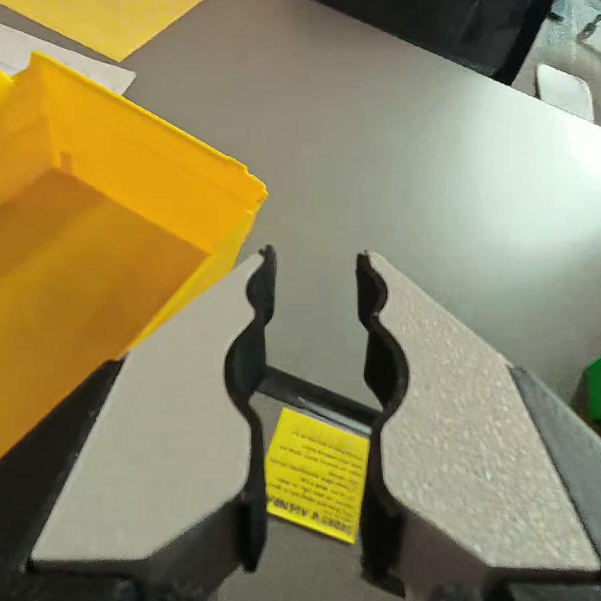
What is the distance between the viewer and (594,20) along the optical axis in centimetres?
267.9

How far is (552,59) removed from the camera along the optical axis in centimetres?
250.6

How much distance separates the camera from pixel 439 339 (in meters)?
0.099

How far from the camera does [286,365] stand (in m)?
0.439

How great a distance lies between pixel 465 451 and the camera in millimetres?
76

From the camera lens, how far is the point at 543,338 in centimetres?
52.0

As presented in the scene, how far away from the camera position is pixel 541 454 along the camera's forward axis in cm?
7.6

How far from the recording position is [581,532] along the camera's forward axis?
0.065m

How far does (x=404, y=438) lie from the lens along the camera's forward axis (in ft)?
0.259

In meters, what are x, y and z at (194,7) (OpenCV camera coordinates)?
(-0.132, -0.369, 0.692)
